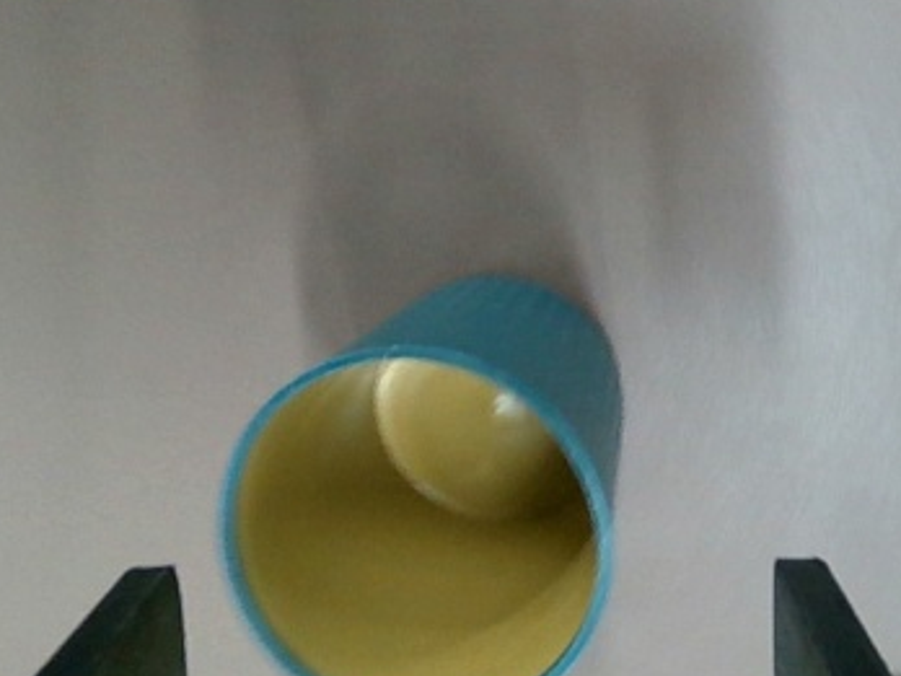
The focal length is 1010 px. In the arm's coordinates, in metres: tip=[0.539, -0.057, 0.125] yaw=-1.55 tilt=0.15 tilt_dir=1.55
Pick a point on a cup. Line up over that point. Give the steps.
Cup: at (420, 493)
Going straight down, the gripper lands at: (569, 371)
Gap right in the picture ≈ -0.040 m
Gap up in the picture ≈ -0.030 m
Picture right, in the arm's axes = (cos(yaw), sin(yaw)) = (cos(-1.55), sin(-1.55)) = (0.021, -1.000)
Picture up, in the arm's axes = (-sin(yaw), cos(yaw)) = (1.000, 0.021)
Move = gap right * picture right + gap up * picture up = -0.040 * (0.021, -1.000) + (-0.030) * (1.000, 0.021) = (-0.031, 0.039) m
Target = tip + move = (0.539, -0.057) + (-0.031, 0.039) = (0.508, -0.018) m
Length of the move = sqrt((-0.031)^2 + 0.039^2) = 0.050 m
Lined up before the move (within 0.02 m)? 0.050 >= 0.02, so no
